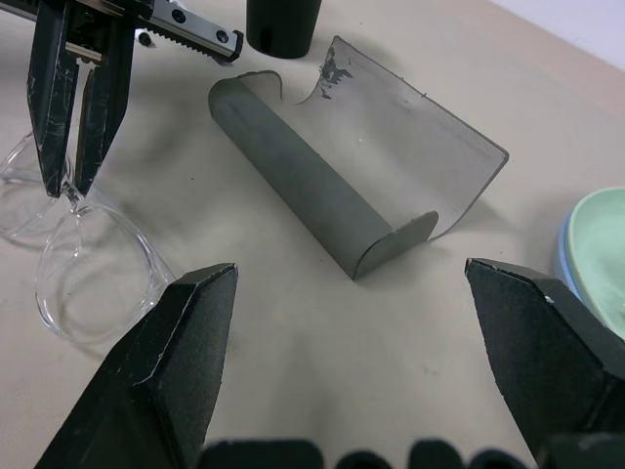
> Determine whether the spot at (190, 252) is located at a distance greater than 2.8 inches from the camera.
yes
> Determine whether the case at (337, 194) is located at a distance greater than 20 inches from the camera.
no
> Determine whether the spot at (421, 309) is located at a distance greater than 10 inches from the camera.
no
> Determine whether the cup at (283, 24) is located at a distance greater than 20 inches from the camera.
no
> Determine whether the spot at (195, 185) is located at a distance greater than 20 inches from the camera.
no
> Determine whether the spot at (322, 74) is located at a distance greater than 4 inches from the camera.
yes
